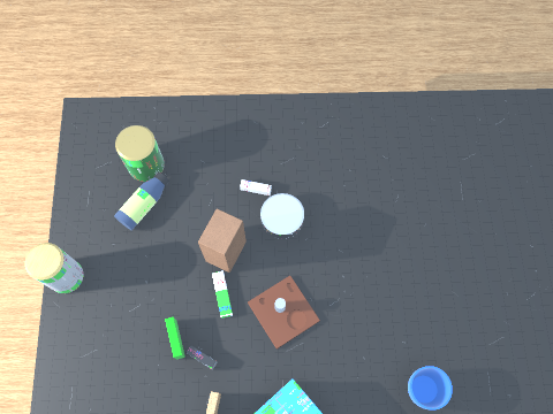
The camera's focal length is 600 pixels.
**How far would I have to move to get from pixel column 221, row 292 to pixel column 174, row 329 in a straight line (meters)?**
~0.110m.

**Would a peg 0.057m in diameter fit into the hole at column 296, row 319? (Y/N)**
N.

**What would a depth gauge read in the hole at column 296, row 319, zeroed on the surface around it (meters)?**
~0.004m.

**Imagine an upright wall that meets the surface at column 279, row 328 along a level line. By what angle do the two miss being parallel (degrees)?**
~90°.

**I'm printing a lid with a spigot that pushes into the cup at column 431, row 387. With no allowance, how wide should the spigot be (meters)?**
~0.066m.

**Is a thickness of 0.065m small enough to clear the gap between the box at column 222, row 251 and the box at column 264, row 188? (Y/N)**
Y.

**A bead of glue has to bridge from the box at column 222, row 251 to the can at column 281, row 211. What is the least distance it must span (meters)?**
~0.043m.

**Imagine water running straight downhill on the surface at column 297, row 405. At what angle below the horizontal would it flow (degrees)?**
~0°.

